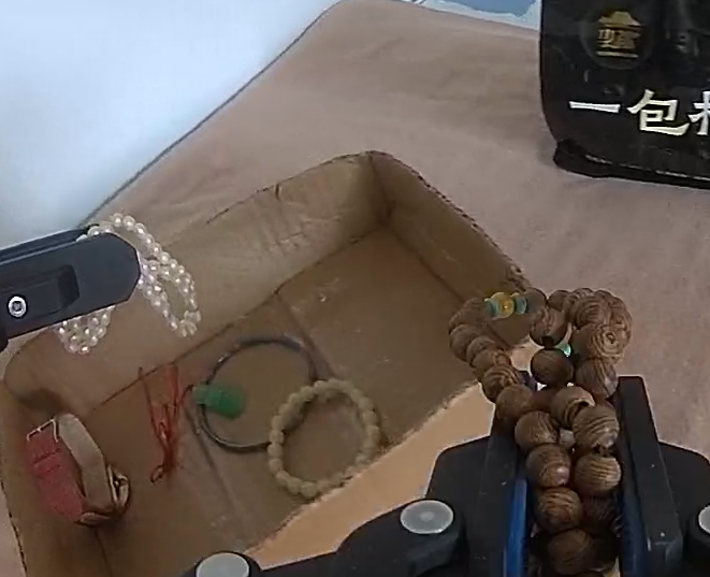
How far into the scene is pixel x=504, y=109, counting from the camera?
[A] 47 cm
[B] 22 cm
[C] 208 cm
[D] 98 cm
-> A
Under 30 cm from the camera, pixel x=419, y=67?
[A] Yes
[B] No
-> B
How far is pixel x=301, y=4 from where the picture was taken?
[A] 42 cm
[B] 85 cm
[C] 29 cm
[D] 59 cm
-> D
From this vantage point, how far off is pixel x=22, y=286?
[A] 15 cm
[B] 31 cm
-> A
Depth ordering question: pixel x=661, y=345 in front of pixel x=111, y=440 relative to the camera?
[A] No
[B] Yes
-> B
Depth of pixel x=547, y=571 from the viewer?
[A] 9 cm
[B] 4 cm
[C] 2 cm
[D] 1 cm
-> A
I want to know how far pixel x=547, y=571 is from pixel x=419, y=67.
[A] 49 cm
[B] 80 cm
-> A
